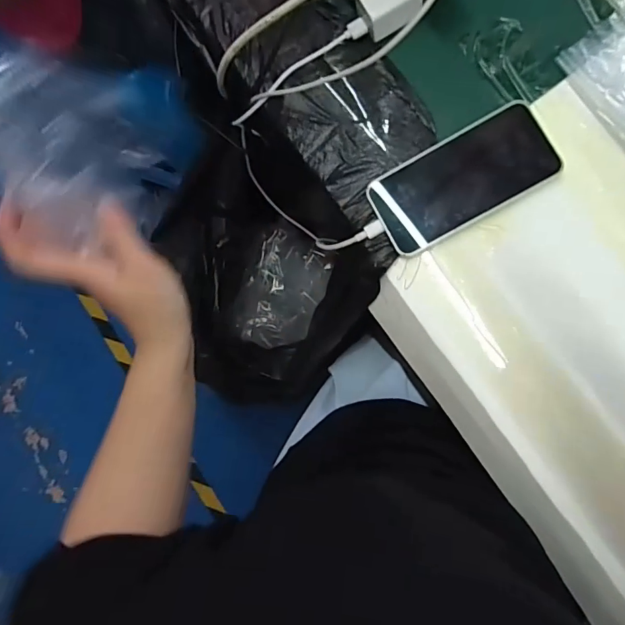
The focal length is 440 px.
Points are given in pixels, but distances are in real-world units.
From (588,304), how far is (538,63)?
216mm

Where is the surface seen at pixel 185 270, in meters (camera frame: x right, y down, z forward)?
(-0.177, -0.062, 0.657)

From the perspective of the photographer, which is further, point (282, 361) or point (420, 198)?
point (282, 361)

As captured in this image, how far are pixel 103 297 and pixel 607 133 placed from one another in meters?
0.42

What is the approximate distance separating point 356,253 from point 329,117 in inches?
5.17

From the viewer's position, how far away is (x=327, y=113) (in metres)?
0.41

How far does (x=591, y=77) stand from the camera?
34.6 centimetres

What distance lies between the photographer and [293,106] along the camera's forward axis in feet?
1.36

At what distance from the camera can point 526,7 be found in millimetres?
367

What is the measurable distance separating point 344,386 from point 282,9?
0.38 meters

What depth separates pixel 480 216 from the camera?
368 mm

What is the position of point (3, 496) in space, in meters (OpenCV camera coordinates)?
(-0.848, 0.509, 1.342)

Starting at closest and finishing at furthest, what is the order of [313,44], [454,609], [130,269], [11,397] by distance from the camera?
[454,609] → [130,269] → [313,44] → [11,397]

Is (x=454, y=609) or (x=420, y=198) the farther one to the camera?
(x=420, y=198)

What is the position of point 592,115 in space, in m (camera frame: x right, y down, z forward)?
(0.239, -0.168, 0.348)

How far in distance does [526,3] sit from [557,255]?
0.746 feet

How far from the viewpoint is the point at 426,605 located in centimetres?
28.3

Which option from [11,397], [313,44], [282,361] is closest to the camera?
[313,44]

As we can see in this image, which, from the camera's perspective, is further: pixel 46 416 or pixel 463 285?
pixel 46 416

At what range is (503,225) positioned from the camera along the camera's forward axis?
1.208ft

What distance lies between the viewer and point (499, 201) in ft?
1.18

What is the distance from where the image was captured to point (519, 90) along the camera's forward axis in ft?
1.21

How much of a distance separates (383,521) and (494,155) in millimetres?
306
